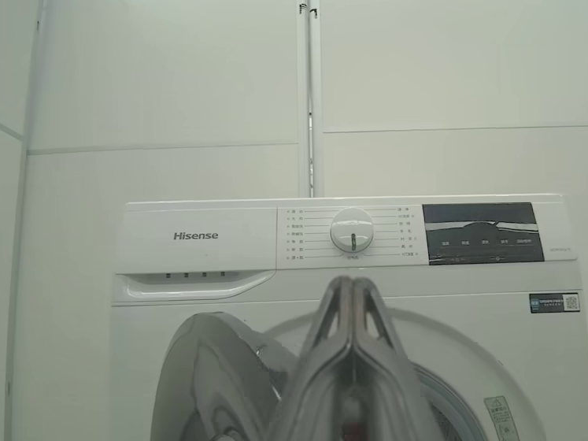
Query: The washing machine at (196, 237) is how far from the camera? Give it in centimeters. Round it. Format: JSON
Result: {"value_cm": 48}
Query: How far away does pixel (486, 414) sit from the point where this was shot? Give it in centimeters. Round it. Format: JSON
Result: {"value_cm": 41}
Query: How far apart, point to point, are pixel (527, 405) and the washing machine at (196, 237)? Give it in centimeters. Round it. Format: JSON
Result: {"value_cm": 44}
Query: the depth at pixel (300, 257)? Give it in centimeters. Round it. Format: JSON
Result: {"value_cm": 45}
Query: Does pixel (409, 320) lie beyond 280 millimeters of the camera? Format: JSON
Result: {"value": true}
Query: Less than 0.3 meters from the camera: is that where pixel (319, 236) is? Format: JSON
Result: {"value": false}
